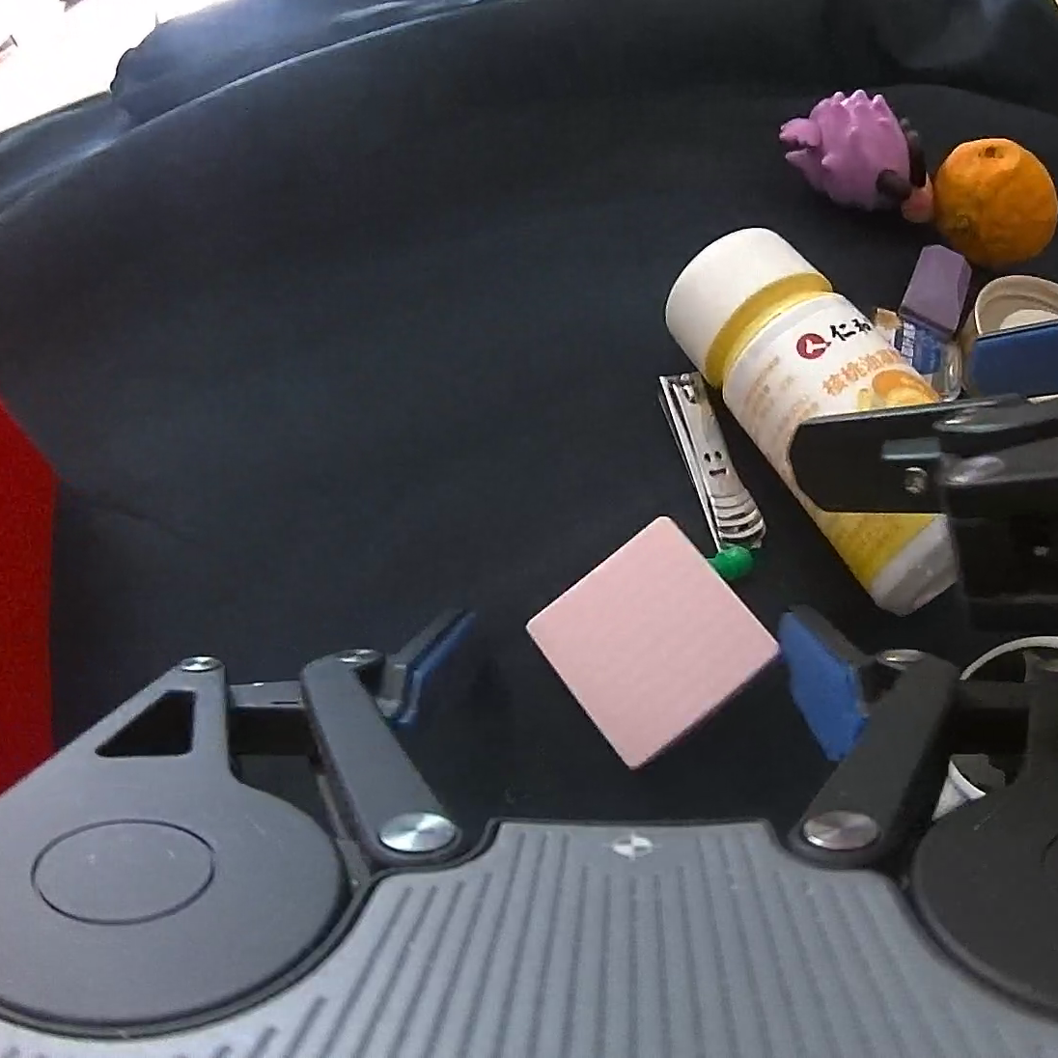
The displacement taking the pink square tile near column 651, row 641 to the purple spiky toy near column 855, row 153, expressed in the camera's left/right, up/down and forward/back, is 0.083 meters right, 0.156 meters up and 0.103 meters forward.
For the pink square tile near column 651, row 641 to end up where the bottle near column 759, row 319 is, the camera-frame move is 0.029 meters right, 0.075 meters up and 0.030 meters forward.
